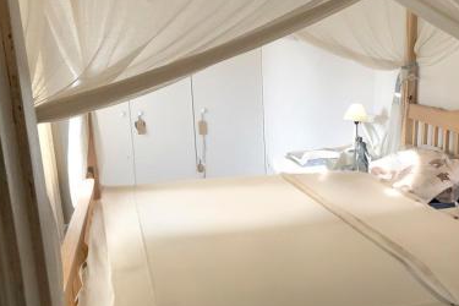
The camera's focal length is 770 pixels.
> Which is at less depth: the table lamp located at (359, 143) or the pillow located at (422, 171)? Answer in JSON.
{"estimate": "pillow"}
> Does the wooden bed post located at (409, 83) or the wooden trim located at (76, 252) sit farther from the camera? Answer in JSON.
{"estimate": "wooden bed post"}
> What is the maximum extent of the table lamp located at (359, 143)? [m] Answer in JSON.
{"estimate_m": 0.4}
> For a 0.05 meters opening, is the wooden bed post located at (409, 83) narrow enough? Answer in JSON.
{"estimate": false}
